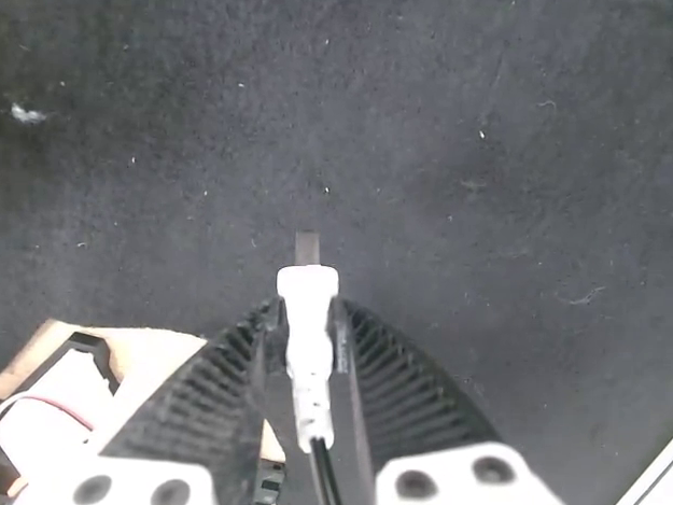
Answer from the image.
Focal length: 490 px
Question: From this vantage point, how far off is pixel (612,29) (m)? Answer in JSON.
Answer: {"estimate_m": 0.156}

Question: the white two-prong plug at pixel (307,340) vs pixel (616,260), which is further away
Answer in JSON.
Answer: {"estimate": "pixel (616,260)"}

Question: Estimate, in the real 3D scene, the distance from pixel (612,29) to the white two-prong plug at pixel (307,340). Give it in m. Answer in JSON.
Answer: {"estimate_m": 0.137}

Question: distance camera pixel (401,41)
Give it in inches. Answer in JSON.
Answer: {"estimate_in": 6.2}

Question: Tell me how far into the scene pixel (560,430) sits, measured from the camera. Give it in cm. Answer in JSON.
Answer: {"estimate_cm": 22.9}

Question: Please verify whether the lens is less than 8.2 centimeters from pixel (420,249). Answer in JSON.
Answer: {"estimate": false}

